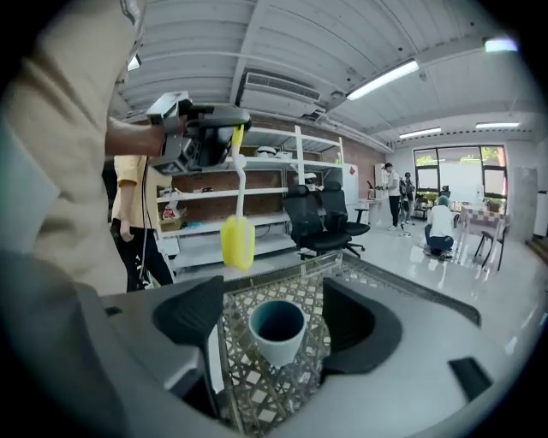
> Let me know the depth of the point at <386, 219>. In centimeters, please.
It's about 320.6 centimeters away.
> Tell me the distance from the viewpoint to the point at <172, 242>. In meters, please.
Its depth is about 1.726 meters.
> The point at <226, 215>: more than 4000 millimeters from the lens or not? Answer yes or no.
no
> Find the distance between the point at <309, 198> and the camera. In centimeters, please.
The depth is 181.0 centimeters.
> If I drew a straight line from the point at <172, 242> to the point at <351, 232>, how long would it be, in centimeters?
I'd say 261.0 centimeters.
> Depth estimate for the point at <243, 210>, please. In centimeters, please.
It's roughly 223.4 centimeters from the lens.
